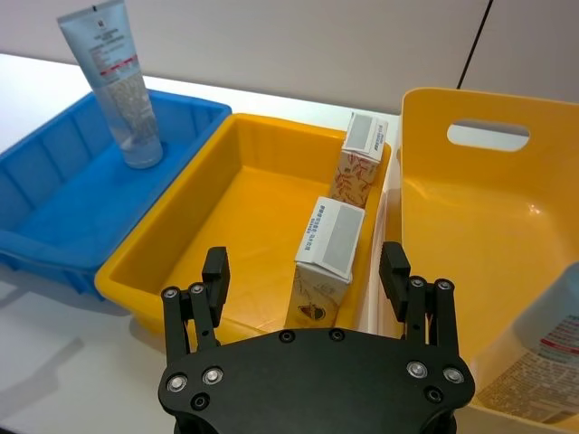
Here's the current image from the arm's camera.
Tell me by how much point (366, 306) is farther from the camera than point (342, 252). (Unit: mm) -> About 91mm.
Report the depth value at point (95, 375). (Unit: mm) -> About 271mm.
What's the range from the camera to point (523, 215), in mm? -> About 394mm.
Estimate the depth separation of point (472, 196) relative to point (343, 155). (Unit: mm) -> About 108mm.
Let me know the depth of point (134, 72). (Unit: mm) -> About 368mm.
